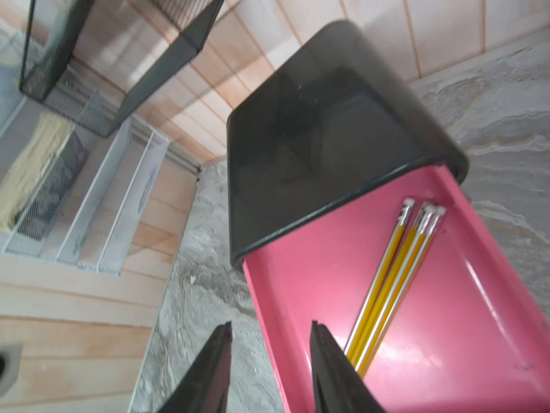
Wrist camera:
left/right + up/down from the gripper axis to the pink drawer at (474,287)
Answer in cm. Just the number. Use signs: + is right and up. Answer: [13.5, -2.8]
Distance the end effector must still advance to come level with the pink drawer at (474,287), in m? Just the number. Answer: 0.054
